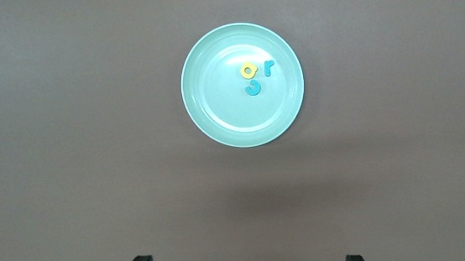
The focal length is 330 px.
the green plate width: 19.7 cm.
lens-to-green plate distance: 54.3 cm.
